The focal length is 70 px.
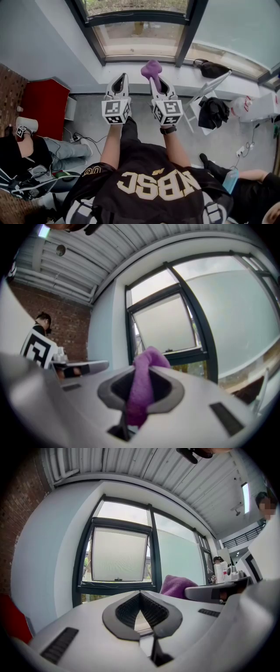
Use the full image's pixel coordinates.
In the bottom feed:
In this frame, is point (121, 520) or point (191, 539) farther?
point (191, 539)

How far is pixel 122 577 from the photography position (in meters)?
0.953

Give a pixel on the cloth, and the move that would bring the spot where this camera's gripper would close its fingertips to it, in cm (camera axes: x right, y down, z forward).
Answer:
(177, 586), offset (7.7, 0.7, 2.2)

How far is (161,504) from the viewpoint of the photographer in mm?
1086

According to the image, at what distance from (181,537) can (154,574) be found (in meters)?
1.128

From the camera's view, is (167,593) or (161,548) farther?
(161,548)

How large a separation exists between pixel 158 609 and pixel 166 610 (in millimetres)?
13

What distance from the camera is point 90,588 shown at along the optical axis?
507mm

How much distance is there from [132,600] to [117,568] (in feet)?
2.951

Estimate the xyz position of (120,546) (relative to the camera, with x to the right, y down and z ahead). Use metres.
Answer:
(-0.272, -0.187, 0.903)

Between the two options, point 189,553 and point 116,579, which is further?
point 189,553

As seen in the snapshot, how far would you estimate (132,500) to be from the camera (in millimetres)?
1026

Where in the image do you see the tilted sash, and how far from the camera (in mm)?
(118,555), 911 mm

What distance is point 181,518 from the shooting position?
1389 mm

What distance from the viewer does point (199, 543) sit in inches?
60.43

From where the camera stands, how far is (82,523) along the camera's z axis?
0.522m

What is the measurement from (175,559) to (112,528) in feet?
3.611

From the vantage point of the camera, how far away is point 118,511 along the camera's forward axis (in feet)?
3.084

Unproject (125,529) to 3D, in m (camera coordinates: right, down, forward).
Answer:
(-0.190, -0.399, 0.840)
